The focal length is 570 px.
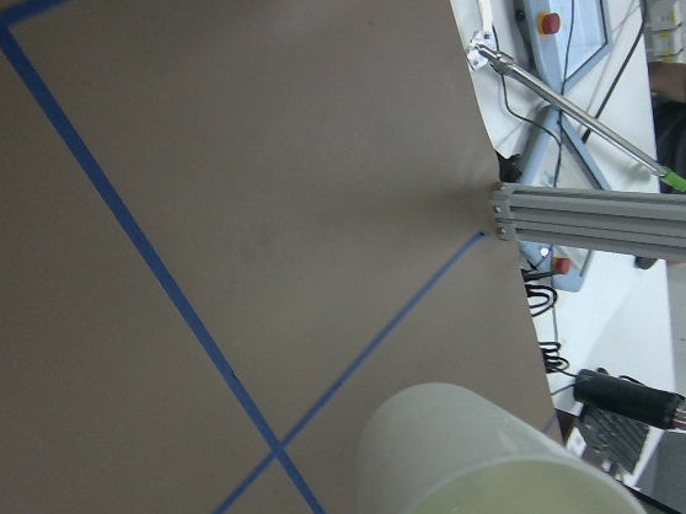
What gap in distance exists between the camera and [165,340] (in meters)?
0.420

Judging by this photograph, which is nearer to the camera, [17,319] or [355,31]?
[17,319]

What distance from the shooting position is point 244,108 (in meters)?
0.439

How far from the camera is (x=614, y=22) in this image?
105.2 cm

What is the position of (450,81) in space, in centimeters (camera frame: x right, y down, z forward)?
(11.2, -18.3, 60.4)

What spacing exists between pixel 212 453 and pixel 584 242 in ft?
1.445

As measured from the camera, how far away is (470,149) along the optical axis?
641 millimetres

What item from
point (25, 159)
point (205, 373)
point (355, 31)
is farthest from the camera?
point (355, 31)

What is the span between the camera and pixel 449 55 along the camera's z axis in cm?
59.7

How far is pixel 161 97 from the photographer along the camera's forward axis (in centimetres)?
39.3

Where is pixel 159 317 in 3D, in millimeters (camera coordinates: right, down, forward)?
(-134, 45, 414)

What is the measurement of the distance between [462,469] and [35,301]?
29.7cm

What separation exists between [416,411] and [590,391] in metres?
1.088

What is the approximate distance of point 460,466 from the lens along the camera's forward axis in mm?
169

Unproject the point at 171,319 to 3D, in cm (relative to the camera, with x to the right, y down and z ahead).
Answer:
(-12.8, 4.6, 42.1)

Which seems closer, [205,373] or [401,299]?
[205,373]

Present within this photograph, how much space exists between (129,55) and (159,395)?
24.1 cm

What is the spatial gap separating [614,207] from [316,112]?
0.312 meters

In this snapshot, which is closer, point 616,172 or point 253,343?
point 253,343

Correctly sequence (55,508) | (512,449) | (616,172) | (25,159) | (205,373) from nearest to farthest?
(512,449) < (25,159) < (55,508) < (205,373) < (616,172)

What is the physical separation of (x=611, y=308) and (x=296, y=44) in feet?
3.404

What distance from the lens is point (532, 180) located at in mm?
883

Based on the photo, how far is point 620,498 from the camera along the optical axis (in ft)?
0.634
